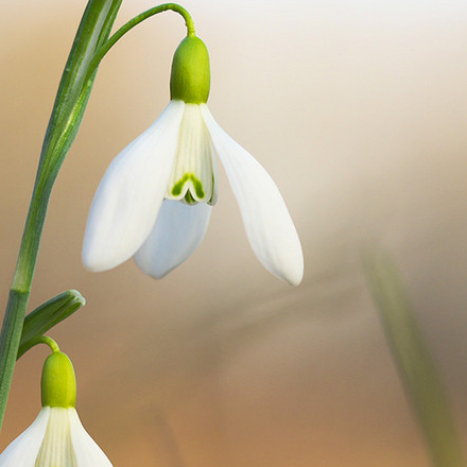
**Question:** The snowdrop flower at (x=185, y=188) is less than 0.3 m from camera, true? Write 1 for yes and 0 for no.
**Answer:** 1

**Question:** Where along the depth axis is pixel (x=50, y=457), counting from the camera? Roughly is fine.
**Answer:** 18 cm.

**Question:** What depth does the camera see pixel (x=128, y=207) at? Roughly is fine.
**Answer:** 17 cm.

